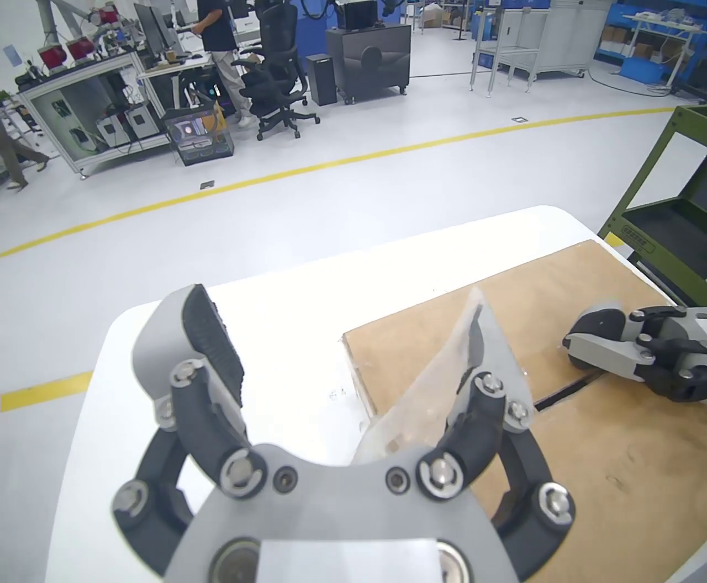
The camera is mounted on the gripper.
Operator: If you stretched a string from pixel 321,401 straight to pixel 485,406, how long would it be?
(A) 14 centimetres
(B) 21 centimetres
(C) 50 centimetres
(D) 33 centimetres
Robot: D
Operator: If you stretched a string from pixel 394,74 straight to pixel 521,102, how long would it be?
(A) 524 centimetres
(B) 978 centimetres
(C) 281 centimetres
(D) 151 centimetres
Robot: D
Operator: If you stretched a string from pixel 484,387 straight to pixel 595,144, how long would it be?
(A) 132 centimetres
(B) 207 centimetres
(C) 325 centimetres
Robot: C
Operator: Looking at this photo, would you say pixel 485,406 is nearer to the camera than pixel 321,401?
(A) No
(B) Yes
Robot: B
Operator: Quick one: depth of pixel 484,387?
(A) 8 centimetres
(B) 5 centimetres
Robot: A
Operator: Work out how far pixel 394,74 is from the camera's viewpoint.
(A) 153 centimetres
(B) 307 centimetres
(C) 77 centimetres
(D) 615 centimetres
Robot: B
